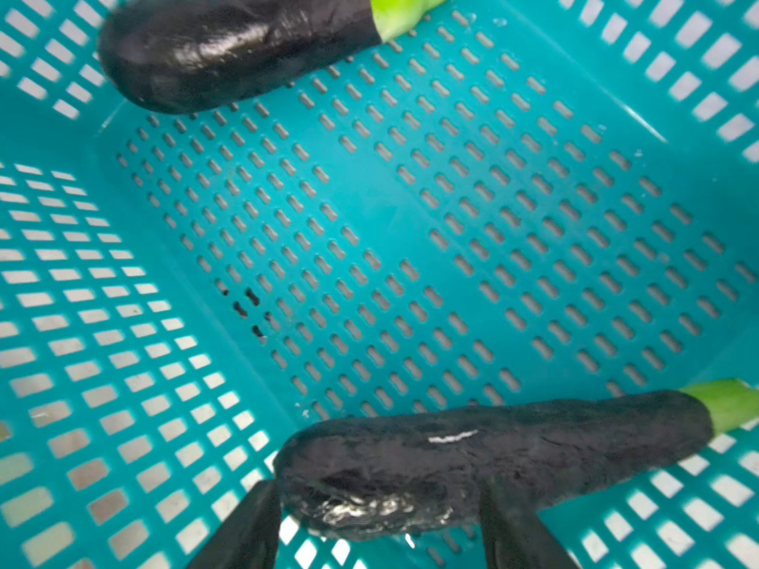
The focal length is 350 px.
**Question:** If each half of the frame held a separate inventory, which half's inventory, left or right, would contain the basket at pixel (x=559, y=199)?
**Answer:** right

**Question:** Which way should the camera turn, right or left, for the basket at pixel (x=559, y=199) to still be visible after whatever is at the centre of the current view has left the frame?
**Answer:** right

